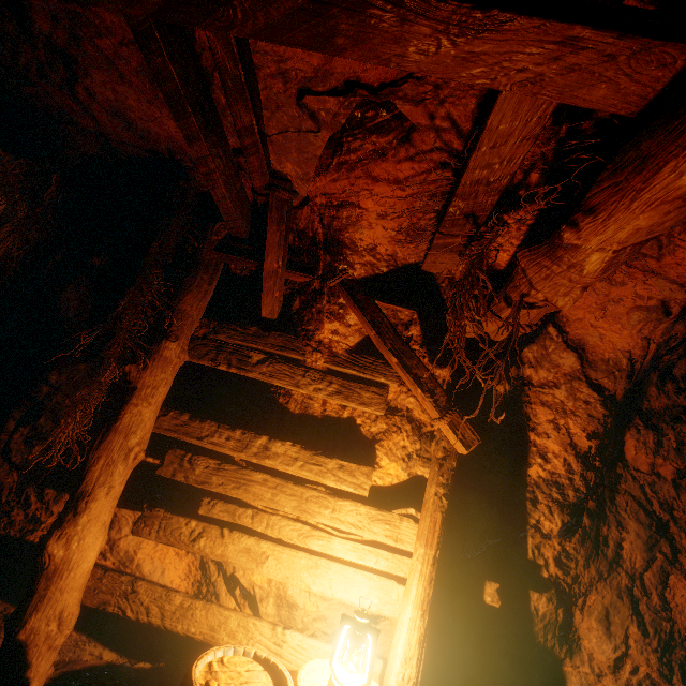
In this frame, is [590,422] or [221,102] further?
[590,422]

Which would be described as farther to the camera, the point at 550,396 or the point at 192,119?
the point at 550,396

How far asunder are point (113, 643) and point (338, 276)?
13.0 feet

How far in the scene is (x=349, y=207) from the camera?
8.81ft

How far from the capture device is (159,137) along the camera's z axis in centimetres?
287

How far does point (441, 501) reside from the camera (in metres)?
2.70

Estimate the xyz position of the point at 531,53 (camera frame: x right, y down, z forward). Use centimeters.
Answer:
(74, -114, 134)

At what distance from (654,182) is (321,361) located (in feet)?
8.35

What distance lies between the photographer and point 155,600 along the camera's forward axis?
269 centimetres

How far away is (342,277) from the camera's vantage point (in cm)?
307

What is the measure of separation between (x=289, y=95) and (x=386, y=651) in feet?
15.1

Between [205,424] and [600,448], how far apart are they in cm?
363

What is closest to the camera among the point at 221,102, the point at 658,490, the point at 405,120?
the point at 405,120

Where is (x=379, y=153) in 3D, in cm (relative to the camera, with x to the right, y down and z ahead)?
(25, -129, 233)

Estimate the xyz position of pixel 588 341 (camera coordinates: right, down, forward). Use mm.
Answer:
(2196, -14, 3062)

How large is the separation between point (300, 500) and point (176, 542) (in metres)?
1.06

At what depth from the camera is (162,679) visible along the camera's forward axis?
2953 millimetres

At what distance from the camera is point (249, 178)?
2994 mm

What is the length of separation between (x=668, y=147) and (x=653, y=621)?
3973 mm

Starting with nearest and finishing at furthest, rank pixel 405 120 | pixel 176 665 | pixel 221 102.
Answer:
pixel 405 120, pixel 221 102, pixel 176 665

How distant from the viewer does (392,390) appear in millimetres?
3246

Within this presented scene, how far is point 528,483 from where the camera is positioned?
3.14m

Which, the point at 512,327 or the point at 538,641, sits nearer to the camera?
the point at 512,327
